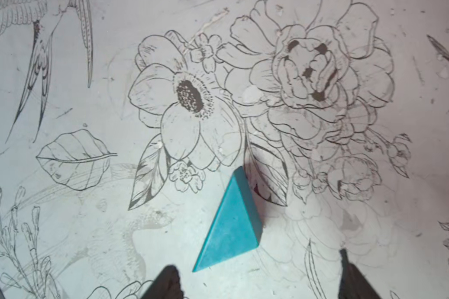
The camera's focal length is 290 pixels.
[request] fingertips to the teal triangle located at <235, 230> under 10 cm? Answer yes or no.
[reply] Yes
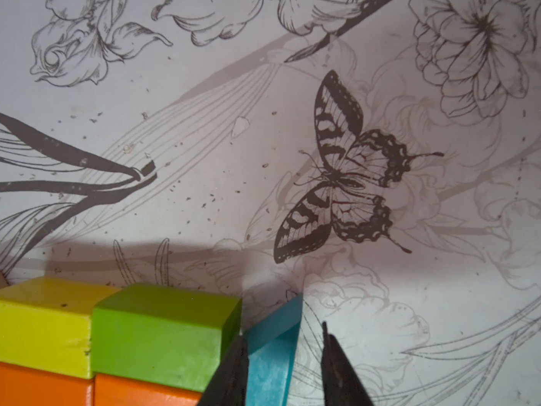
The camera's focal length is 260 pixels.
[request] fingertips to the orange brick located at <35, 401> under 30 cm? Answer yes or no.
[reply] Yes
